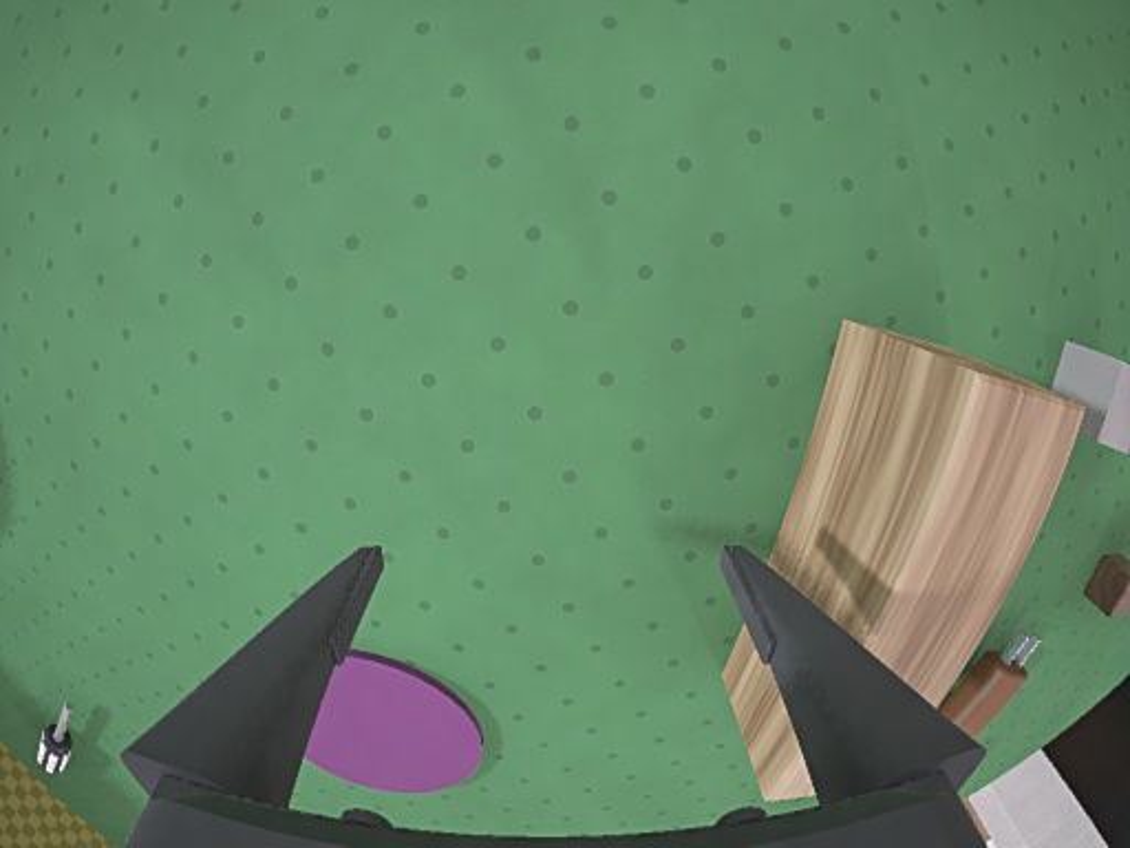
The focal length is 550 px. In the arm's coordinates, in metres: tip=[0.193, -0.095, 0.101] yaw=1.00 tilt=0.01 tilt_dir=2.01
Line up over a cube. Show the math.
Cube: pixel (1111, 586)
Spot straight below the gripper: (551, 482)
Offset right in the image ≈ 0.269 m
Offset up in the image ≈ -0.061 m
Image right, in the arm's axes = (cos(yaw), sin(yaw)) = (cos(1.00), sin(1.00)) = (0.540, 0.841)
Image up, in the arm's axes = (-sin(yaw), cos(yaw)) = (-0.841, 0.540)
Move = offset right × image right + offset up × image up = 0.269 × (0.540, 0.841) + (-0.061) × (-0.841, 0.540) = (0.197, 0.193) m
New position = tip + move = (0.193, -0.095) + (0.197, 0.193) = (0.390, 0.098) m
Distance to move = √(0.197² + 0.193²) = 0.276 m
Lined up to begin with (within 0.02 m)? 0.276 ≥ 0.02, so no
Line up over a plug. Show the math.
Plug: pixel (989, 685)
Spot straight below the gripper: (551, 482)
Offset right in the image ≈ 0.192 m
Offset up in the image ≈ -0.100 m
Image right, in the arm's axes = (cos(yaw), sin(yaw)) = (cos(1.00), sin(1.00)) = (0.540, 0.841)
Image up, in the arm's axes = (-sin(yaw), cos(yaw)) = (-0.841, 0.540)
Move = offset right × image right + offset up × image up = 0.192 × (0.540, 0.841) + (-0.100) × (-0.841, 0.540) = (0.188, 0.107) m
New position = tip + move = (0.193, -0.095) + (0.188, 0.107) = (0.381, 0.012) m
Distance to move = √(0.188² + 0.107²) = 0.216 m
Lined up to begin with (within 0.02 m)? 0.216 ≥ 0.02, so no
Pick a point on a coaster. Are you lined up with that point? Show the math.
Coaster: pixel (393, 727)
Spot straight below the gripper: (551, 482)
Offset right in the image ≈ -0.059 m
Offset up in the image ≈ -0.104 m
Image right, in the arm's axes = (cos(yaw), sin(yaw)) = (cos(1.00), sin(1.00)) = (0.540, 0.841)
Image up, in the arm's axes = (-sin(yaw), cos(yaw)) = (-0.841, 0.540)
Move = offset right × image right + offset up × image up = -0.059 × (0.540, 0.841) + (-0.104) × (-0.841, 0.540) = (0.056, -0.106) m
New position = tip + move = (0.193, -0.095) + (0.056, -0.106) = (0.249, -0.201) m
Distance to move = √(0.056² + (-0.106)²) = 0.120 m
Lined up (within 0.02 m)? 0.120 ≥ 0.02, so no
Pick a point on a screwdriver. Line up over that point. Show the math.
Screwdriver: pixel (56, 743)
Spot straight below the gripper: (551, 482)
Offset right in the image ≈ -0.307 m
Offset up in the image ≈ -0.186 m
Image right, in the arm's axes = (cos(yaw), sin(yaw)) = (cos(1.00), sin(1.00)) = (0.540, 0.841)
Image up, in the arm's axes = (-sin(yaw), cos(yaw)) = (-0.841, 0.540)
Move = offset right × image right + offset up × image up = -0.307 × (0.540, 0.841) + (-0.186) × (-0.841, 0.540) = (-0.009, -0.359) m
New position = tip + move = (0.193, -0.095) + (-0.009, -0.359) = (0.184, -0.454) m
Distance to move = √((-0.009)² + (-0.359)²) = 0.359 m
Lined up to begin with (within 0.02 m)? 0.359 ≥ 0.02, so no
